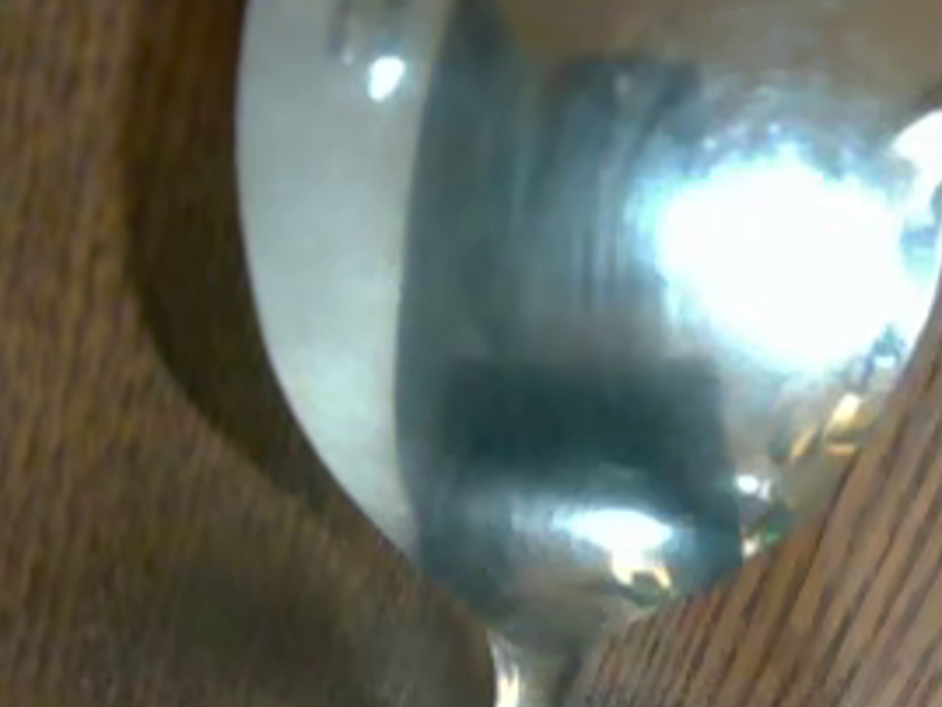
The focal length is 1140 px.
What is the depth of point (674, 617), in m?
0.089
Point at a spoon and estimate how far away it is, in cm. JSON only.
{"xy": [604, 43], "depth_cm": 6.2}
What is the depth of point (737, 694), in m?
0.092
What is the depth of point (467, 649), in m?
0.090
